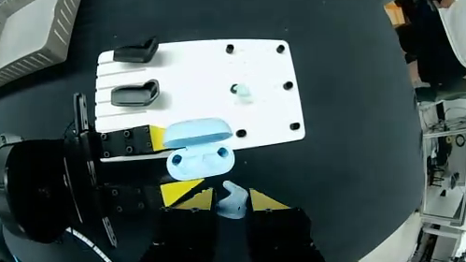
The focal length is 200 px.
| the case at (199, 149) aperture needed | 1.6 inches. |
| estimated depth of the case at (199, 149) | 5.5 inches. |
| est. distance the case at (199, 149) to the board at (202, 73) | 5.9 inches. |
